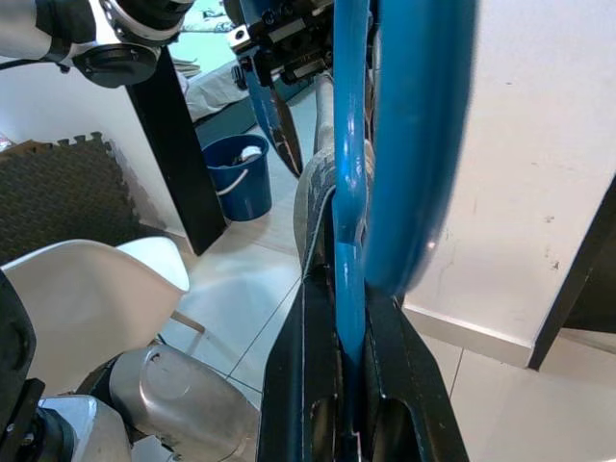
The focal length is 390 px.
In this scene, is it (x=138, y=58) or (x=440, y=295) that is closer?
(x=138, y=58)

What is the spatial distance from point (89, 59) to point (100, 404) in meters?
0.274

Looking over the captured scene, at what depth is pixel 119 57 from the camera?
31.2cm

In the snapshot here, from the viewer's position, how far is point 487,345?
0.961 metres

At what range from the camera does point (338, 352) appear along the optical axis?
70 millimetres

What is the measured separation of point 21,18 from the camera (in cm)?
26.9

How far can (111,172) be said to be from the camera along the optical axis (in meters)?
1.266

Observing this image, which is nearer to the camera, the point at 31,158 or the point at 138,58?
the point at 138,58

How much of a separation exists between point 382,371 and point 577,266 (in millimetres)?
852

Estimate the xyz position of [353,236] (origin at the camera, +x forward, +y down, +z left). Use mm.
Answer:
(79, 2, -9)

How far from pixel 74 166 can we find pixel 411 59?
1.348m

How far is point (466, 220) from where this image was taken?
31.91 inches

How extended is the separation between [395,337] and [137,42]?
0.332 meters

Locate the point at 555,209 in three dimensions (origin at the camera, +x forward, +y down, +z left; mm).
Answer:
(707, -30, -448)

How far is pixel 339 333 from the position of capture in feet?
0.240

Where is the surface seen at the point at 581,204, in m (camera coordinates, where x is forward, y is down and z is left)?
(0.680, -0.037, -0.477)

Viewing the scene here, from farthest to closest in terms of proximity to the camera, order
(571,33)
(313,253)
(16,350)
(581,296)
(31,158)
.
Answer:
(31,158)
(581,296)
(571,33)
(16,350)
(313,253)

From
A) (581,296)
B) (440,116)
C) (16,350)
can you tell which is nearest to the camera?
(440,116)

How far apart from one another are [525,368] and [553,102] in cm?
65.2

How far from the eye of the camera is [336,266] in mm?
78

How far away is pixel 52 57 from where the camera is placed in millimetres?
297

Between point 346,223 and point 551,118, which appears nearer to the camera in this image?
point 346,223

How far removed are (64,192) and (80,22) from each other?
3.508 feet
